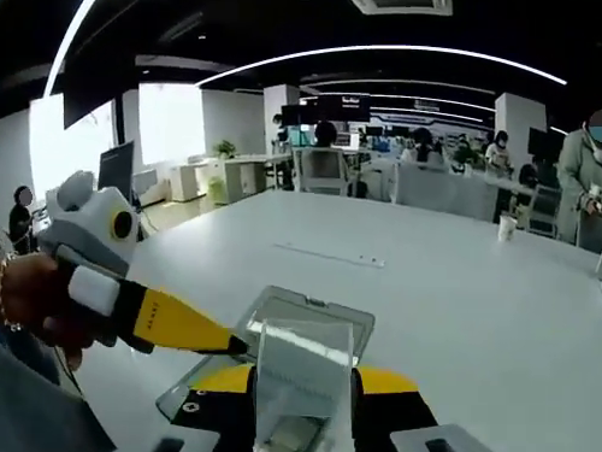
Distance of point (317,71) from the lens in meters? Round it. Format: JSON
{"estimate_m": 5.0}
Distance of point (182,135) from the lens in meters? Round it. Format: JSON
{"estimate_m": 4.5}
Distance of point (408,101) from the lens in meters? Round it. Format: JSON
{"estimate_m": 5.3}
Distance of point (99,115) from the lens in meters? Round it. Format: JSON
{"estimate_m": 2.9}
Distance of point (248,157) from the lens in meters? Round it. Format: JSON
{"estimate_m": 4.3}
Distance of point (335,153) from the lens in meters? Round it. Format: JSON
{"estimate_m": 2.1}
Say the depth of point (179,218). Answer in meters. Round it. Format: JSON
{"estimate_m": 3.5}
How far is point (99,115) from point (179,218) in meters? Round it. Format: JSON
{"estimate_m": 2.4}
